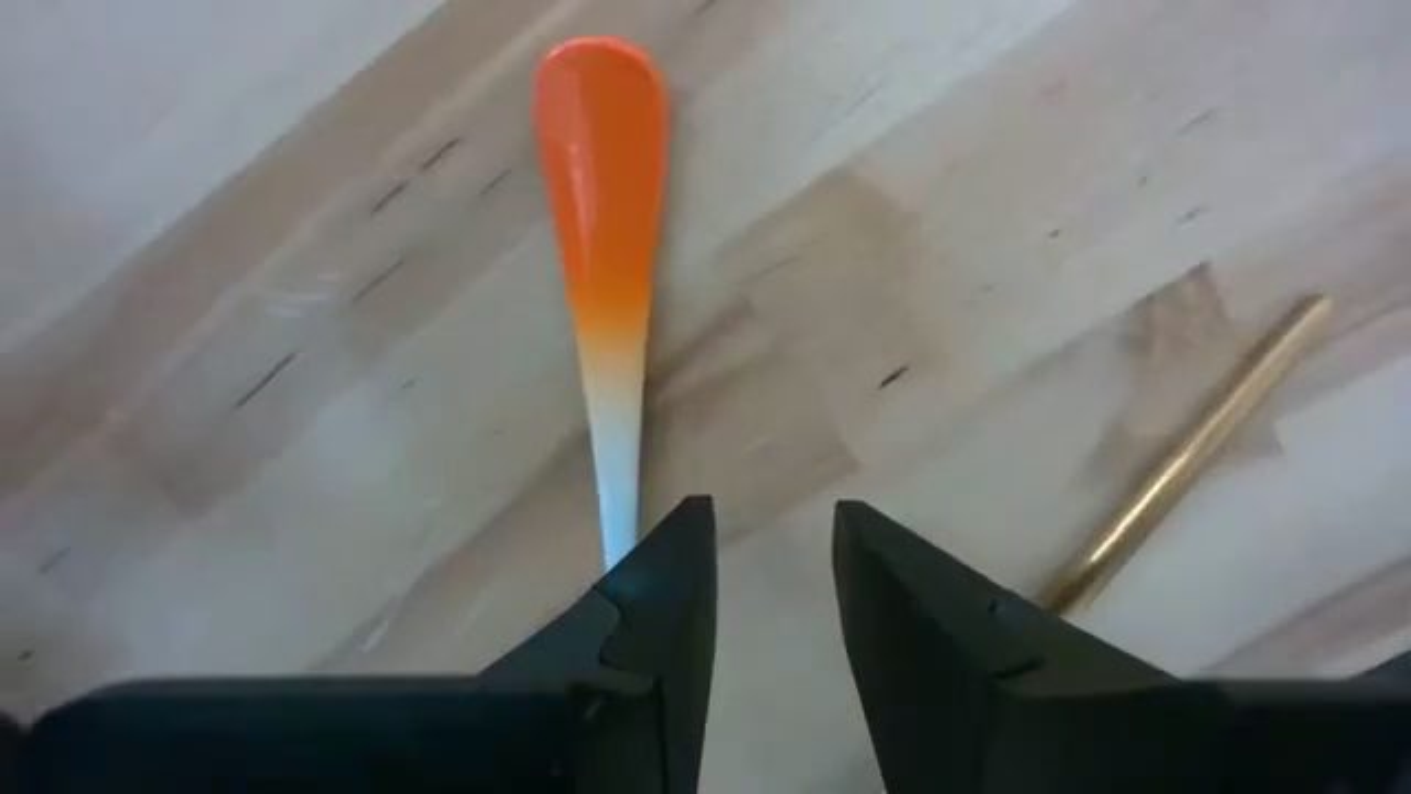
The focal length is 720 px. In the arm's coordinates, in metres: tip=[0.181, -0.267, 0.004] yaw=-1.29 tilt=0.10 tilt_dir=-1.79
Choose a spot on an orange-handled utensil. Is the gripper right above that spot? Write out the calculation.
Orange-handled utensil: at (600, 91)
Where the gripper would land: (766, 490)
Gap right in the image ~ -0.024 m
Gap up in the image ~ 0.062 m
Image right, in the arm's axes = (cos(yaw), sin(yaw)) = (cos(-1.29), sin(-1.29)) = (0.277, -0.961)
Image up, in the arm's axes = (-sin(yaw), cos(yaw)) = (0.961, 0.277)
Move = gap right * image right + gap up * image up = -0.024 * (0.277, -0.961) + 0.062 * (0.961, 0.277) = (0.053, 0.040) m
Target = tip + move = (0.181, -0.267) + (0.053, 0.040) = (0.234, -0.227) m
Distance to move = sqrt(0.053**2 + 0.040**2) = 0.066 m
Lined up (within 0.02 m)? 0.066 >= 0.02, so no
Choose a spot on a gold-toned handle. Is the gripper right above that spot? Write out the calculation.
Gold-toned handle: at (1271, 360)
Where the gripper would land: (766, 490)
Gap right in the image ~ 0.082 m
Gap up in the image ~ 0.021 m
Image right, in the arm's axes = (cos(yaw), sin(yaw)) = (cos(-1.29), sin(-1.29)) = (0.277, -0.961)
Image up, in the arm's axes = (-sin(yaw), cos(yaw)) = (0.961, 0.277)
Move = gap right * image right + gap up * image up = 0.082 * (0.277, -0.961) + 0.021 * (0.961, 0.277) = (0.043, -0.073) m
Target = tip + move = (0.181, -0.267) + (0.043, -0.073) = (0.224, -0.340) m
Distance to move = sqrt(0.043**2 + (-0.073)**2) = 0.085 m
Lined up (within 0.02 m)? 0.085 >= 0.02, so no
